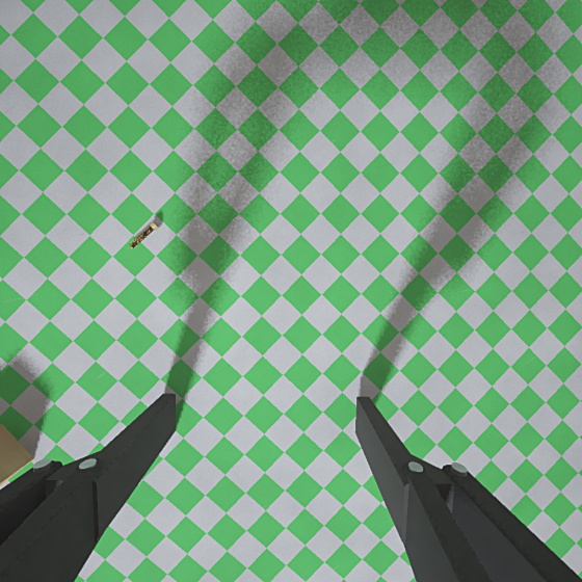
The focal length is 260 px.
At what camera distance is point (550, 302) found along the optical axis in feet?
0.503

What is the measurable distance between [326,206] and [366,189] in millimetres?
24

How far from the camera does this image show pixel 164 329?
0.465 ft

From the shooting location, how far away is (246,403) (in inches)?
5.74

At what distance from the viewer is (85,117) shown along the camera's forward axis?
13.5 cm

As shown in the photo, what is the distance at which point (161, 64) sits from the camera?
13.6cm

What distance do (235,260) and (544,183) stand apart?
7.30 inches

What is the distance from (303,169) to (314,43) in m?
0.068

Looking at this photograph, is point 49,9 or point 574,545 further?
point 574,545

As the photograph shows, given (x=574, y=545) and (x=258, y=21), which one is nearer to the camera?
(x=258, y=21)

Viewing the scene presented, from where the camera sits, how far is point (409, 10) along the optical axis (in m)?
0.142

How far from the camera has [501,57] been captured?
146 millimetres

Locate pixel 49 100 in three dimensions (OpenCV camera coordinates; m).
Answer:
(-0.126, -0.100, 0.134)

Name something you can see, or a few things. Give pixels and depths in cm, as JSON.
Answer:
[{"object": "bolt", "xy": [144, 234], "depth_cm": 13.6}]

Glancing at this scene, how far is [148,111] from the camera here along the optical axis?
137mm

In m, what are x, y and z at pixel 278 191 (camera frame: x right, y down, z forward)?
(-0.007, -0.055, 0.142)
